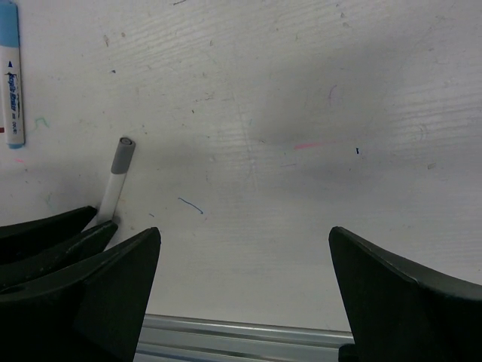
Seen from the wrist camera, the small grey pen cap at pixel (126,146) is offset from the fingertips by 3.7 in left.
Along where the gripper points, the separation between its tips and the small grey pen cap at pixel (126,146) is 3.5 in.
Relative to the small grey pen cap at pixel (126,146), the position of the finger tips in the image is lower.
